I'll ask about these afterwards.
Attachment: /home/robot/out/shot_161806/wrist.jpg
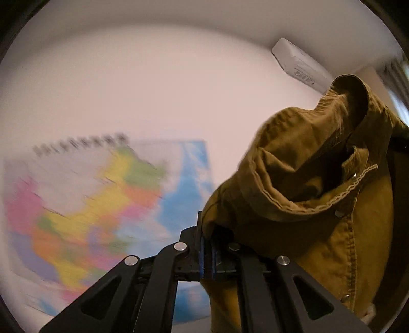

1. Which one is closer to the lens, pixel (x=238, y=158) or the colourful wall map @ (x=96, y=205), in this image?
the colourful wall map @ (x=96, y=205)
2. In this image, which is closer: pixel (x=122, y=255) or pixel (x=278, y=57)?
pixel (x=122, y=255)
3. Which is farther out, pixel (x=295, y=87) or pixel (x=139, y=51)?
pixel (x=295, y=87)
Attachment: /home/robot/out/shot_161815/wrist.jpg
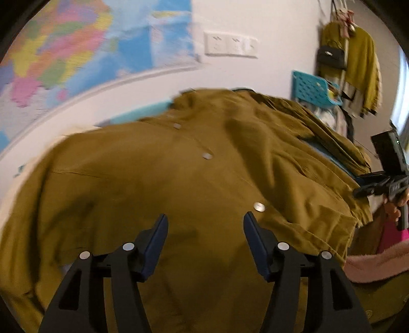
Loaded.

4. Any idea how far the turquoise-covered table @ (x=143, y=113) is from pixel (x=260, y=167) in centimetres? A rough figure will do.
37 cm
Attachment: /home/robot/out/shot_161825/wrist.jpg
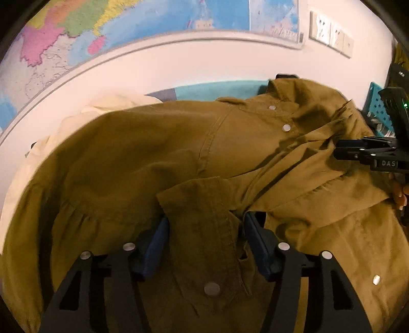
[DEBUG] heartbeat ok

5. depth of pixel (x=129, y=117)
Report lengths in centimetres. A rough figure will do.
12 cm
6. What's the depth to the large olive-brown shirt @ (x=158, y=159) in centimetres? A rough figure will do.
13 cm
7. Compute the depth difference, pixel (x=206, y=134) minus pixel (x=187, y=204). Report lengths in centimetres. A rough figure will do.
4 cm
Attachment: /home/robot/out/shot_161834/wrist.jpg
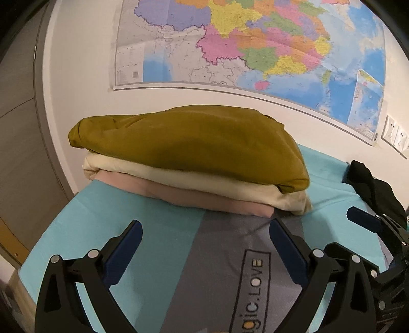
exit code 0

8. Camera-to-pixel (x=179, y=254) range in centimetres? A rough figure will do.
17 cm
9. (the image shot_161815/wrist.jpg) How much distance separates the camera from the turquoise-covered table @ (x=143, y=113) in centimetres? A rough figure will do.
43 cm
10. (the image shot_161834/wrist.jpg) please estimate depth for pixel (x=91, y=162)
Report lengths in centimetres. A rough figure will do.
26 cm
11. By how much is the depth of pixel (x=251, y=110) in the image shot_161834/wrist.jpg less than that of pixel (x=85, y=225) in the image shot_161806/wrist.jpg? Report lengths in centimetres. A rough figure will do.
10 cm
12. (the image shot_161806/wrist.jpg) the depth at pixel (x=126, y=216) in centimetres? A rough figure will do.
38 cm
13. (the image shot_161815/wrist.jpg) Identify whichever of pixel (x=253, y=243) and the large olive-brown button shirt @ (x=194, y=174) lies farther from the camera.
the large olive-brown button shirt @ (x=194, y=174)
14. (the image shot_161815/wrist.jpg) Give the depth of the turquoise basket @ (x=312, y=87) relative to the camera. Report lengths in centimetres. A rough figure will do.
61 cm
